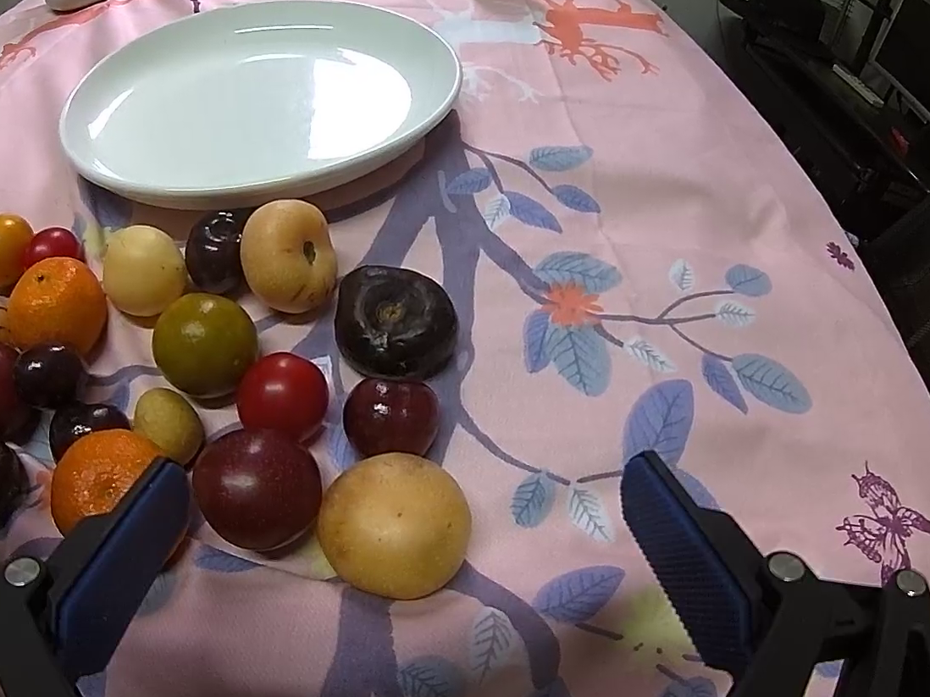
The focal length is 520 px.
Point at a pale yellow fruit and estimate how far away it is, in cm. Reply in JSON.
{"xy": [289, 263], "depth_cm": 19.4}
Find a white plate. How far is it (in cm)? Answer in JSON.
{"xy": [256, 102], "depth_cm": 31.2}
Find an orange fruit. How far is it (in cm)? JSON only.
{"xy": [58, 301], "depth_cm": 17.3}
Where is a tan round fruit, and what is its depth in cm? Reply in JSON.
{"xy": [393, 527], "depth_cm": 13.5}
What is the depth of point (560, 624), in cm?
12.6
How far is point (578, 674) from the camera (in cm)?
12.1
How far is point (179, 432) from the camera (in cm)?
16.1
